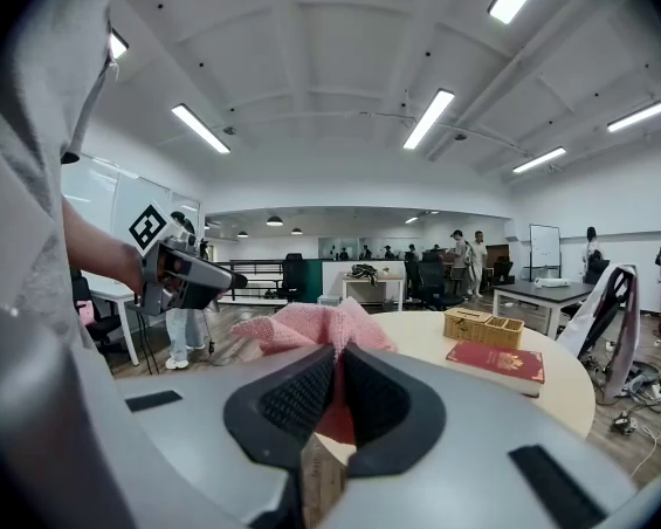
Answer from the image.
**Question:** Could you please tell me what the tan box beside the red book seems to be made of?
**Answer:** Woven wicker or similar

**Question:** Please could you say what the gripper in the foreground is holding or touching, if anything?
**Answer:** The gripper's jaws appear to be holding part of a pink cloth.

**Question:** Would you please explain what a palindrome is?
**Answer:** A palindrome is a word or phrase that reads the same forwards and backwards, such as "level".

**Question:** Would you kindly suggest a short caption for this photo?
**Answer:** Gripper at a round table

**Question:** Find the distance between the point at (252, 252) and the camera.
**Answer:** 5.15 meters

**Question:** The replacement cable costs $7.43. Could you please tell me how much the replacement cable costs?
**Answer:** $7.43

